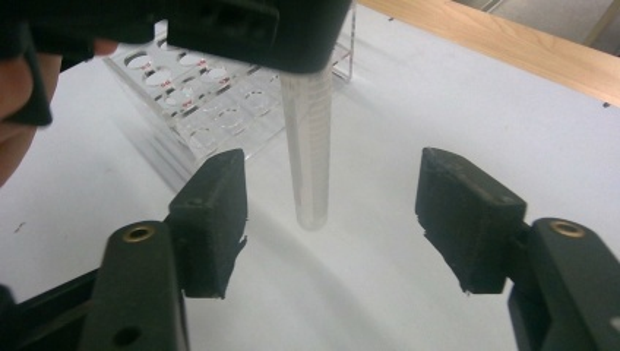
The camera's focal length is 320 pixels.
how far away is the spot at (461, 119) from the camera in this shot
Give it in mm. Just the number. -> 246
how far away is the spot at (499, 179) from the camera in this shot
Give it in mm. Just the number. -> 214
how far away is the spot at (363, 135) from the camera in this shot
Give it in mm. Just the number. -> 243
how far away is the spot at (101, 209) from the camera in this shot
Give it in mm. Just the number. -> 222
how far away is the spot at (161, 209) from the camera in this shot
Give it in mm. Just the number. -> 219
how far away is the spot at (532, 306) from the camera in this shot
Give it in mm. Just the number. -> 67
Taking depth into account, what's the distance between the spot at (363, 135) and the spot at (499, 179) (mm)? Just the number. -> 98
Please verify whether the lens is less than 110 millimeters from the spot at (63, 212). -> Nope
